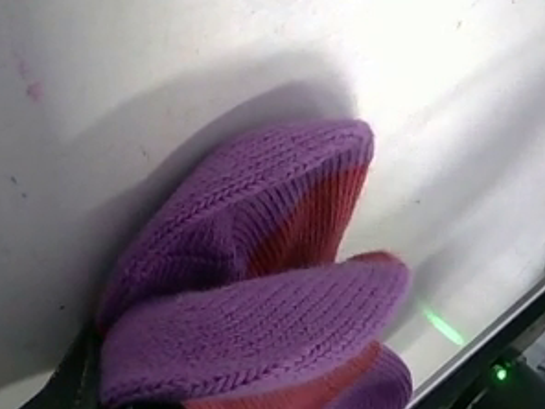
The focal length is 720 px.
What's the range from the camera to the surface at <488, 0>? That's 7 inches.
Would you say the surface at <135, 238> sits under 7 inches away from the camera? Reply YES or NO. YES
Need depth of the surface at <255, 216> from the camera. It's roughly 6 inches from the lens.
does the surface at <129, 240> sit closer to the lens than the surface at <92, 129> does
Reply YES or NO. NO
